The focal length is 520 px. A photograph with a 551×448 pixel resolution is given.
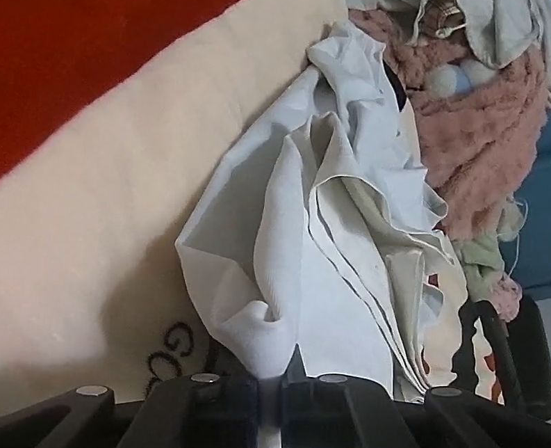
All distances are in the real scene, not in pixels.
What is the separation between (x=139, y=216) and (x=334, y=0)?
1.468ft

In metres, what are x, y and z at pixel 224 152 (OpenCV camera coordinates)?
(-0.027, -0.038, 0.276)

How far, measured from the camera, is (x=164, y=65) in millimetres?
259

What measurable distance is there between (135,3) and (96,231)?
0.13 metres

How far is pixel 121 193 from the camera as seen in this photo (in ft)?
0.68

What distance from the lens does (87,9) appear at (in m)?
0.22

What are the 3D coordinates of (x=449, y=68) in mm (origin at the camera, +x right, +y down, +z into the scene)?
(419, -372, 1171)

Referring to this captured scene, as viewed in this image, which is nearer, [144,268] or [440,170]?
[144,268]

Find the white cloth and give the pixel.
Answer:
(320, 233)

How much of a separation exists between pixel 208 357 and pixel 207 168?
0.314 feet

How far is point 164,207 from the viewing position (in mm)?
228

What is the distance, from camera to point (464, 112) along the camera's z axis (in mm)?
1122

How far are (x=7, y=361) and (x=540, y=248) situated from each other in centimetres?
223.2

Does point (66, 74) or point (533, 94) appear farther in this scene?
point (533, 94)

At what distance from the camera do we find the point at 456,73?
116.5 cm

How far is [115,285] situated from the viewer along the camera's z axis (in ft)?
0.62

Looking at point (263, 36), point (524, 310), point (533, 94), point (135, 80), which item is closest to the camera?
point (135, 80)

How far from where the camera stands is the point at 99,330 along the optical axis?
17.6 centimetres
